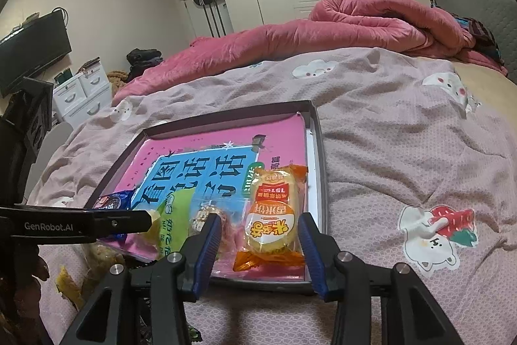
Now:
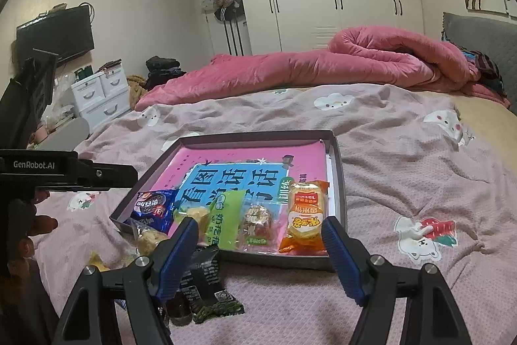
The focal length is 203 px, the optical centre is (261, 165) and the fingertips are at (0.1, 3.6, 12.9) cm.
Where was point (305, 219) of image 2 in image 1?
[269, 224]
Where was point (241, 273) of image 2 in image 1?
[196, 293]
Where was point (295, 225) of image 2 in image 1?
[253, 233]
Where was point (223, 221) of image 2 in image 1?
[173, 228]
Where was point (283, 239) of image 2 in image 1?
[238, 253]
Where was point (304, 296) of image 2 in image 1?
[271, 326]
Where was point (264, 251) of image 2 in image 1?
[217, 268]
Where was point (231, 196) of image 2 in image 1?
[180, 197]
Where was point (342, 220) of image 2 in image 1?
[323, 216]
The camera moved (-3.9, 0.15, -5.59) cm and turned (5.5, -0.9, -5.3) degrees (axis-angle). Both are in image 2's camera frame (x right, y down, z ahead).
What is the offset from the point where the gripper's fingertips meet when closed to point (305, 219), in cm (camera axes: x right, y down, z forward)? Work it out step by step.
In image 1: (269, 224)
Lens distortion: small
Corrected for the turn = (269, 224) rotated by (-5.5, 0.9, 5.3) degrees = (266, 246)
Shift in x = 266 - 305 = -39 px
Pixels from centre = 266 - 261 = 5 px
Depth = (focal length · move right - pixels from centre · move ahead) / shift = (203 · (-3.9) - 5 · (-5.59)) / (-39) = (-791.7 - (-27.95)) / (-39) = -763.75 / (-39) = 19.6 cm
Right of the camera ≈ 4.4 cm
Down from the camera ≈ 5.5 cm
Offset = (right, down, depth) - fingertips = (4.4, 5.5, 19.6) - (0.1, 3.6, 12.9) = (4.3, 1.9, 6.7) cm
Between the fingers? no
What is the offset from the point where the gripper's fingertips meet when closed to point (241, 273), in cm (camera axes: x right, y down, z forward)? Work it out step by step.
In image 1: (196, 293)
Lens distortion: too large to triangulate
Depth by eye ≈ 17.6 cm
Right of the camera ≈ -1.9 cm
Down from the camera ≈ 10.5 cm
Offset = (right, down, depth) - fingertips = (-1.9, 10.5, 17.6) - (0.1, 3.6, 12.9) = (-2.0, 6.9, 4.7) cm
Between the fingers? no
